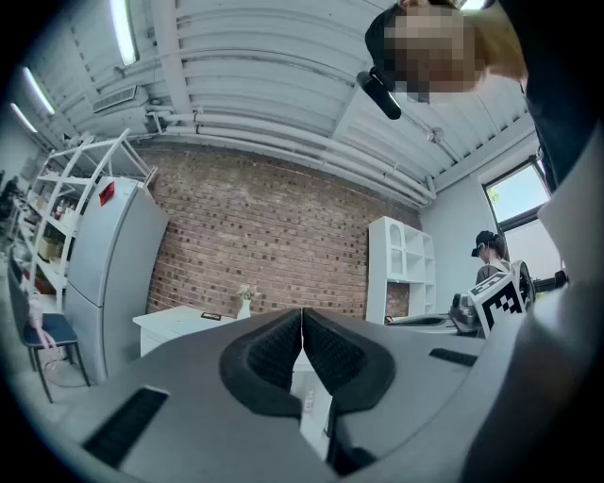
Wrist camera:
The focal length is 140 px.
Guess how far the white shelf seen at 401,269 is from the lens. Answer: 54.7 inches
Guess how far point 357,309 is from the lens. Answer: 57.7 inches
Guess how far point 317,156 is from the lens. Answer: 63.1 inches
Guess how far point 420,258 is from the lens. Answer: 63.1 inches
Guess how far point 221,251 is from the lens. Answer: 48.7 inches
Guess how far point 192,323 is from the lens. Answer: 29.0 inches
